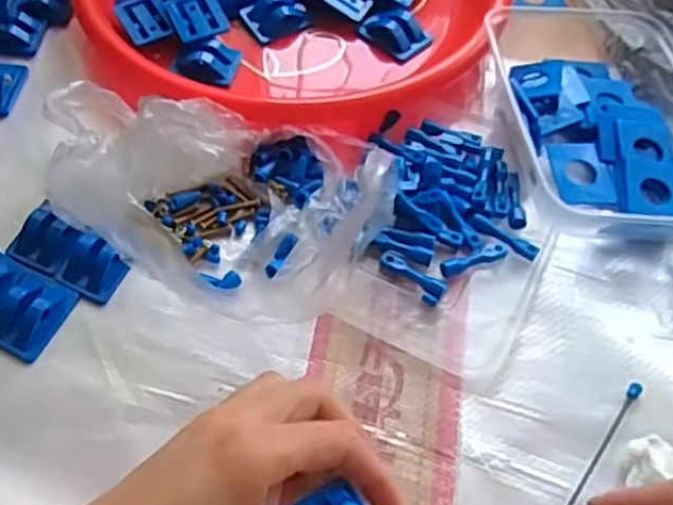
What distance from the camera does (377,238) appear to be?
393 millimetres

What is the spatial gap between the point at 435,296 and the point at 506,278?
47mm

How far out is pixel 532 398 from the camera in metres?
0.371

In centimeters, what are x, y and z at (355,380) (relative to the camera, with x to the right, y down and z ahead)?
(0.7, 6.2, 36.5)

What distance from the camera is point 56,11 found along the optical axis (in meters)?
0.495

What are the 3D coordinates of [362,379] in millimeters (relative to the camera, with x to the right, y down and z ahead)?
(10, 62, 366)

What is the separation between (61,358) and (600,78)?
37.7 cm

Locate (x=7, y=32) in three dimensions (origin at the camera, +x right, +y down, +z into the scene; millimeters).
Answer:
(-232, -155, 465)

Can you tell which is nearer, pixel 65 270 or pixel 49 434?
pixel 49 434

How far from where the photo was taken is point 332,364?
1.211 feet

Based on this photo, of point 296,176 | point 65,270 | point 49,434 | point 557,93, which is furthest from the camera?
point 557,93

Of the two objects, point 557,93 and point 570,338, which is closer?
point 570,338

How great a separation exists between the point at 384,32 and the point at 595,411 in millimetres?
274

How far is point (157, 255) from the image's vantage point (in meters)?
0.373

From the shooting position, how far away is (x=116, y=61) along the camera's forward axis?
44.0 centimetres

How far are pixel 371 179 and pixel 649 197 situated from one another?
0.190 meters

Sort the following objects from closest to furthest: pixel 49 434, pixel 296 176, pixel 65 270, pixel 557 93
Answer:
pixel 49 434 < pixel 65 270 < pixel 296 176 < pixel 557 93

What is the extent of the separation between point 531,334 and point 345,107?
175 mm

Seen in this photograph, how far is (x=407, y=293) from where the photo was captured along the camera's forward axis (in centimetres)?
39.5

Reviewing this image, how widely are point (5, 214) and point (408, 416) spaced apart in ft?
0.816

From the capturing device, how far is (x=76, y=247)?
37.5 centimetres

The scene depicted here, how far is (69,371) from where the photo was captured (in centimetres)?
35.0

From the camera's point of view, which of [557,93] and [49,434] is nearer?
[49,434]
